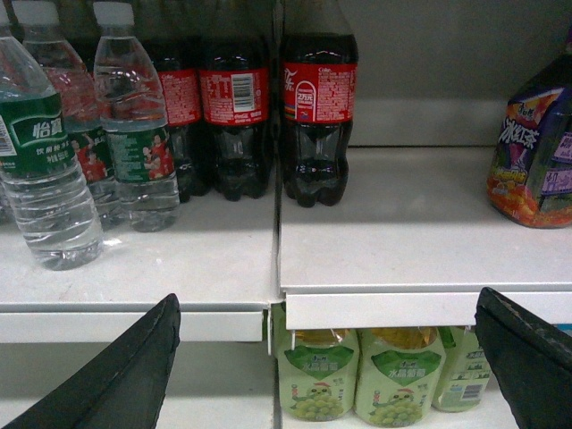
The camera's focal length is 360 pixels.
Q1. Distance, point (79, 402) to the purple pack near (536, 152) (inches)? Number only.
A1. 16.9

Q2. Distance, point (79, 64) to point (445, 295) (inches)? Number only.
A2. 15.6

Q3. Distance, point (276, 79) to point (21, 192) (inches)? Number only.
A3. 11.1

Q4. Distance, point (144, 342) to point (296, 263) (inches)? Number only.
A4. 10.2

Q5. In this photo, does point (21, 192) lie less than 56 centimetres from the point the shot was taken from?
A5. yes

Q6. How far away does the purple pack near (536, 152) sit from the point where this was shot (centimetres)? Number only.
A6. 36.4

